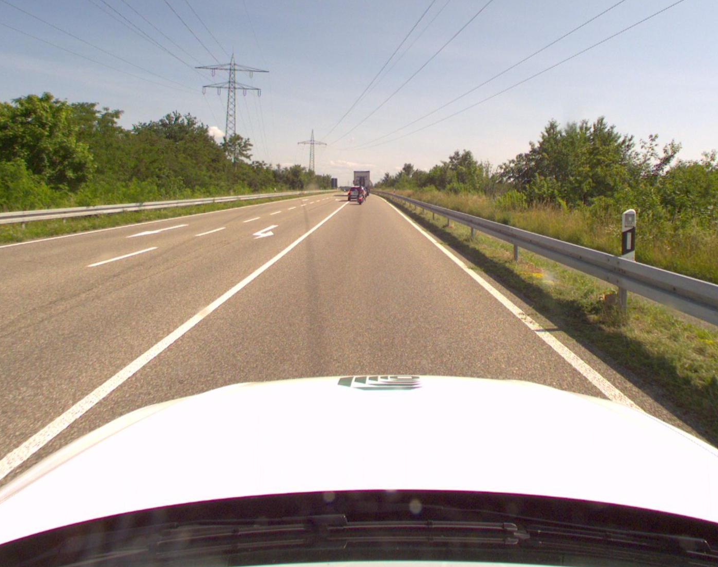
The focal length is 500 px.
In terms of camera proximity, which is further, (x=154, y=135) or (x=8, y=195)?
(x=154, y=135)

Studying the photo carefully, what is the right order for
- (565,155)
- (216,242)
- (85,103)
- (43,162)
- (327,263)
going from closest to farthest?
(327,263), (216,242), (43,162), (85,103), (565,155)

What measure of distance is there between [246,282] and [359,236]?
708cm

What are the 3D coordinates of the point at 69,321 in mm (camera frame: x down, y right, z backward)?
(395, -3296, -5998)

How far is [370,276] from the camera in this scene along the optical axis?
860 centimetres

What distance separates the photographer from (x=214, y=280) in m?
8.38

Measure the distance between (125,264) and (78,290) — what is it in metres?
2.41

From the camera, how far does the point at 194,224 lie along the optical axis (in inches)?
793

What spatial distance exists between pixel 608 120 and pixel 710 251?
37718mm

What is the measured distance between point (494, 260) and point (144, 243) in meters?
9.38

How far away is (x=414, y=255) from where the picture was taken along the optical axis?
36.2ft

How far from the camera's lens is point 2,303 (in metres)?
6.98

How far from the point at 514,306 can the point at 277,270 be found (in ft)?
14.9

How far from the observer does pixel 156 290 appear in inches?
303

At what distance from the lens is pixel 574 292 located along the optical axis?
263 inches

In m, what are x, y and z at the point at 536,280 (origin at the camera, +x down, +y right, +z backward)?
(-0.07, 2.66, -7.51)

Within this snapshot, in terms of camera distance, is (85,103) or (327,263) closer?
(327,263)

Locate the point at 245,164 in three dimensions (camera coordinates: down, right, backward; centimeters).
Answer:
(-1630, -1583, -6841)

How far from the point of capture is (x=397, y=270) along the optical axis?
9091 millimetres

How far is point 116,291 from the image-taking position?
759 centimetres

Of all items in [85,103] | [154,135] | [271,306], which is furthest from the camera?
[154,135]

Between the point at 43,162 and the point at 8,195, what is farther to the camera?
the point at 43,162

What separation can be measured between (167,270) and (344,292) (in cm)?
392
